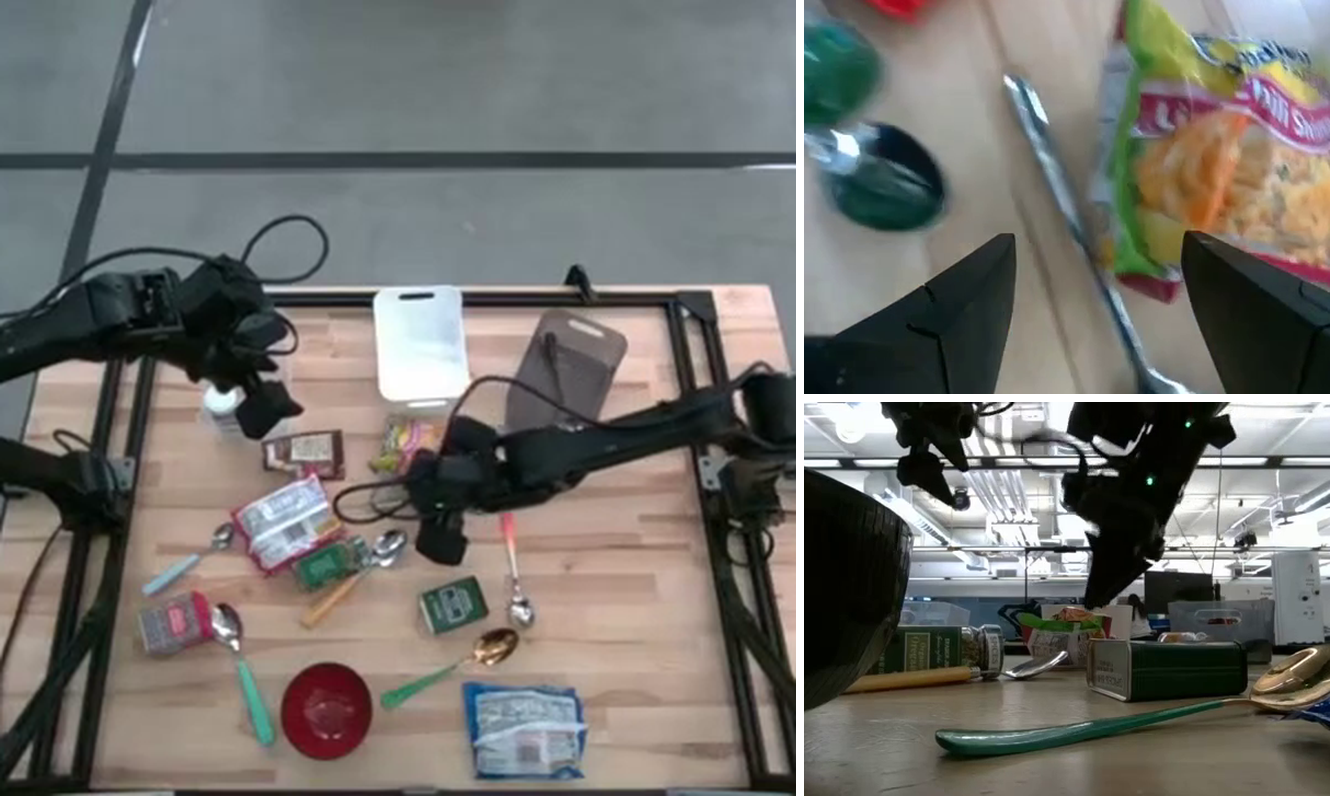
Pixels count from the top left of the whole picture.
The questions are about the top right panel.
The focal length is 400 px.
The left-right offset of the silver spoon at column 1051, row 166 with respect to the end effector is 1.9 cm to the left.
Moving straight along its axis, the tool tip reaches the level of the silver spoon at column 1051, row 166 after 7.5 cm.
